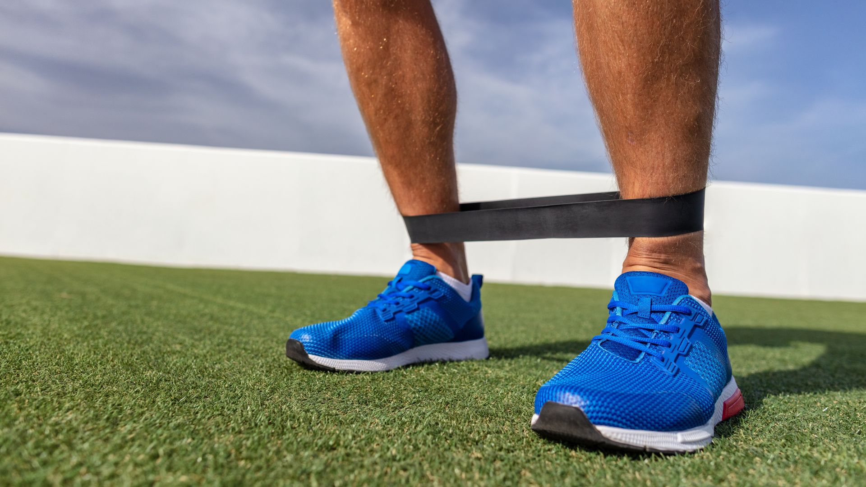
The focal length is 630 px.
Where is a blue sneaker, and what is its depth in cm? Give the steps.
Position in the image: (644, 374)
Edge pixels: (551, 437), (717, 322)
Apparent span = √((717 - 551)² + (437 - 322)²) = 202 px
Physical span ≈ 19.4 cm
Distance = focal length × physical span / apparent span = 630 × 19.4 / 202 = 60.5 cm
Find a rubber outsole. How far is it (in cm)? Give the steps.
Position in the image: (629, 438)
Edge pixels: (534, 431), (744, 406)
Apparent span = √((744 - 534)² + (431 - 406)²) = 211 px
Physical span ≈ 18.2 cm
Distance = focal length × physical span / apparent span = 630 × 18.2 / 211 = 54.3 cm
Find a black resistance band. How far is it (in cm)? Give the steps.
Position in the image: (561, 218)
Edge pixels: (408, 225), (702, 212)
Apparent span = √((702 - 408)² + (225 - 212)²) = 294 px
Physical span ≈ 34.1 cm
Distance = focal length × physical span / apparent span = 630 × 34.1 / 294 = 73.1 cm
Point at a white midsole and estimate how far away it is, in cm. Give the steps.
Position in the image: (672, 438)
Edge pixels: (533, 424), (720, 420)
Apparent span = √((720 - 533)² + (424 - 420)²) = 187 px
Physical span ≈ 16.4 cm
Distance = focal length × physical span / apparent span = 630 × 16.4 / 187 = 55.3 cm
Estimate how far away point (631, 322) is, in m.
0.65
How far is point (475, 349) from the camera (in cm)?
95.3
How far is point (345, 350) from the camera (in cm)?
78.9
